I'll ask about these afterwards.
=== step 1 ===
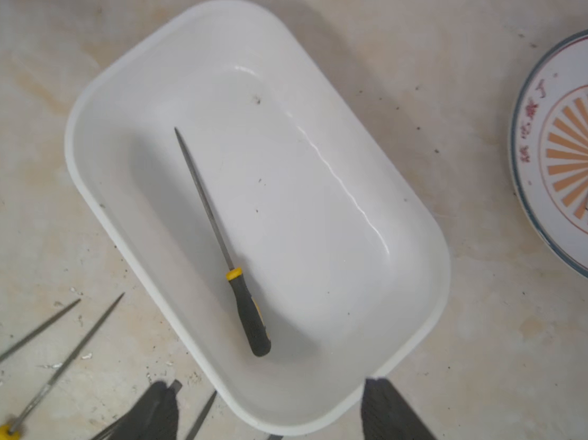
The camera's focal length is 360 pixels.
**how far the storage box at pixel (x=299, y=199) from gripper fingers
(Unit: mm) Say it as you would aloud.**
One hundred eighty-seven millimetres.

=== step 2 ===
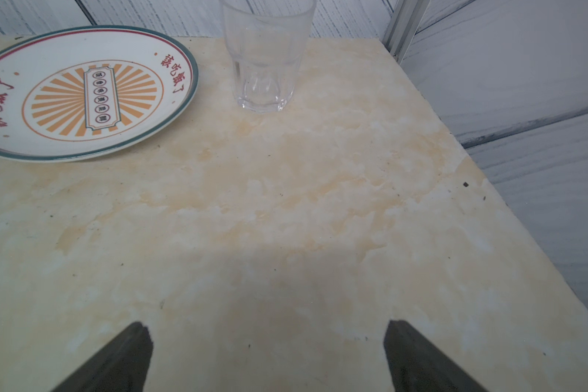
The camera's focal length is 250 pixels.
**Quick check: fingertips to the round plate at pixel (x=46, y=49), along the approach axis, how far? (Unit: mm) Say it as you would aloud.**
Two hundred thirteen millimetres.

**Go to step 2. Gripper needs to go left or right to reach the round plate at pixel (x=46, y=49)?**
Left.

